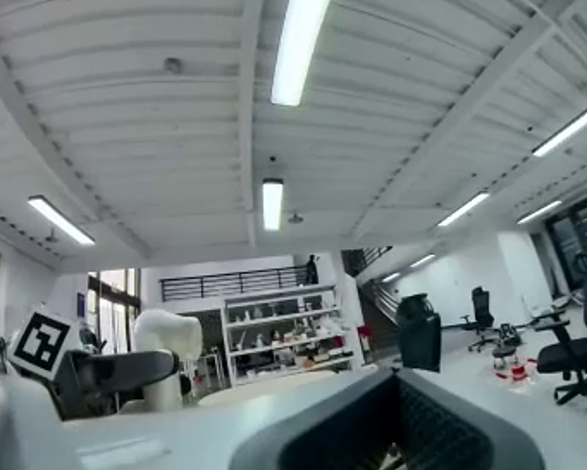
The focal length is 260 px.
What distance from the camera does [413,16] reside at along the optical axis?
1307 mm

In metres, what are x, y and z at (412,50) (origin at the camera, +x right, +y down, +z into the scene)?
(0.753, -1.389, 1.552)

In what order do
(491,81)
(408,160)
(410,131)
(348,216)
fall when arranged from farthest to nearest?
(348,216) → (408,160) → (410,131) → (491,81)

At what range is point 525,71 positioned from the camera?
1.460 m

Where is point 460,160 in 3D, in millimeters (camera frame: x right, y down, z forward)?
(2140, -1045, 2886)

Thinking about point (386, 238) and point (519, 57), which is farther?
point (386, 238)

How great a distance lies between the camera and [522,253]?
3.743 metres

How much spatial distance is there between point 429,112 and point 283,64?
154.3cm

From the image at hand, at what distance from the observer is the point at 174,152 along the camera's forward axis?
256.5 centimetres

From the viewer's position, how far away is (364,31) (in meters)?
1.474

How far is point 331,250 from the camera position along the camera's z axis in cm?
496.6

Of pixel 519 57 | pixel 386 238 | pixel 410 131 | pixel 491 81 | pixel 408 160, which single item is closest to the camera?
pixel 519 57

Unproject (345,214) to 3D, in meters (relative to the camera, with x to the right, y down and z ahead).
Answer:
(0.828, -0.345, 4.249)

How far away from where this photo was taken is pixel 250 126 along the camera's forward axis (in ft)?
6.896

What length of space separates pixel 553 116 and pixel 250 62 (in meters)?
3.261

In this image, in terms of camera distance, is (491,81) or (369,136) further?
(369,136)

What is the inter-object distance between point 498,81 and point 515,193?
11.707 ft

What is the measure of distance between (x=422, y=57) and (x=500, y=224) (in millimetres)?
4187

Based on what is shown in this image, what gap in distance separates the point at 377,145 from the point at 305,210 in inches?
67.15

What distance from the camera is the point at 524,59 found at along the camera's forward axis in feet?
3.976

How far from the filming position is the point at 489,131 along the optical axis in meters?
2.287

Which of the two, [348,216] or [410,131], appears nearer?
[410,131]

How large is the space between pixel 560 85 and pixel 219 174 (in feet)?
12.373
